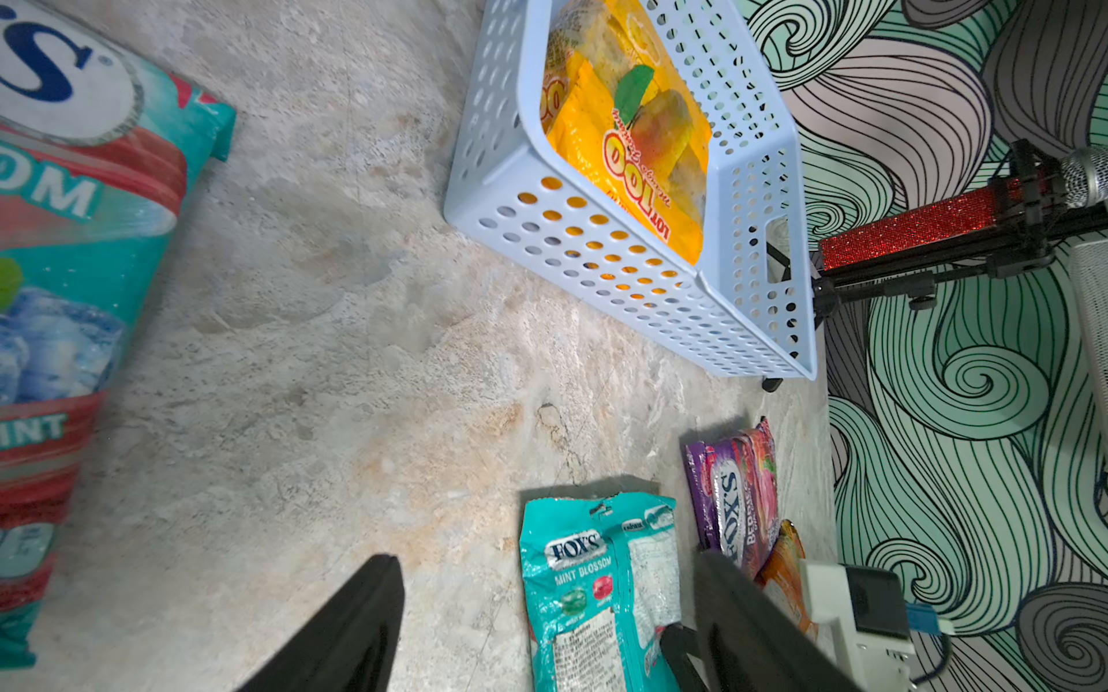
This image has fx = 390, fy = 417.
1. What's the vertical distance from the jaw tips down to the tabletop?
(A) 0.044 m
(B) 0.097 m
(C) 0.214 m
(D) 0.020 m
B
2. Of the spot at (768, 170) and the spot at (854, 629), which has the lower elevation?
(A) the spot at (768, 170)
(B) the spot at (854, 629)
A
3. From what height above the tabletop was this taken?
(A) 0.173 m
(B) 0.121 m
A
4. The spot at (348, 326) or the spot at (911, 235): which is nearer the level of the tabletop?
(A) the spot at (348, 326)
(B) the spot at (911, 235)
A
